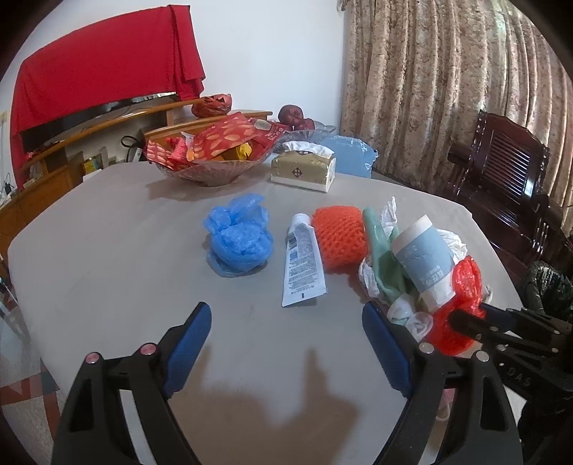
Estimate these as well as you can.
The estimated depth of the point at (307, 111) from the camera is 1967 mm.
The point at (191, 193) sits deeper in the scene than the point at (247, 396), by 268 mm.
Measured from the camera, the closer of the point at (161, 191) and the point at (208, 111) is the point at (161, 191).
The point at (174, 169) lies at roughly 352 mm from the camera.
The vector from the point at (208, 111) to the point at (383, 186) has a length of 1150 mm.
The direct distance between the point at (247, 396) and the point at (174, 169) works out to 378 mm.
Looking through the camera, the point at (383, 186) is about 461 mm away.
